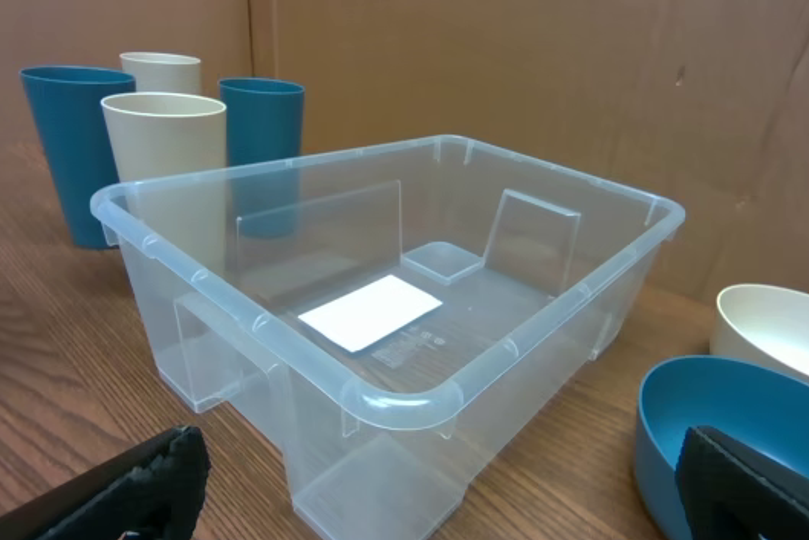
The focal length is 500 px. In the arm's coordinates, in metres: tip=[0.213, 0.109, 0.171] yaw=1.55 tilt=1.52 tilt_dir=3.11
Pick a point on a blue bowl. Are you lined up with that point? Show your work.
Blue bowl: pixel (721, 392)
Spot straight below the gripper: below the picture
Error right in the picture ≈ 0.229 m
Error up in the picture ≈ 0.211 m
Picture right, in the arm's axes = (cos(yaw), sin(yaw)) = (cos(1.55), sin(1.55)) = (0.021, 1.000)
Picture up, in the arm's axes = (-sin(yaw), cos(yaw)) = (-1.000, 0.021)
Move = error right × picture right + error up × picture up = 0.229 × (0.021, 1.000) + 0.211 × (-1.000, 0.021) = (-0.206, 0.233) m
New position = tip + move = (0.213, 0.109) + (-0.206, 0.233) = (0.007, 0.342) m
Distance to move = √((-0.206)² + 0.233²) = 0.311 m
Lined up (within 0.02 m)? 0.311 ≥ 0.02, so no
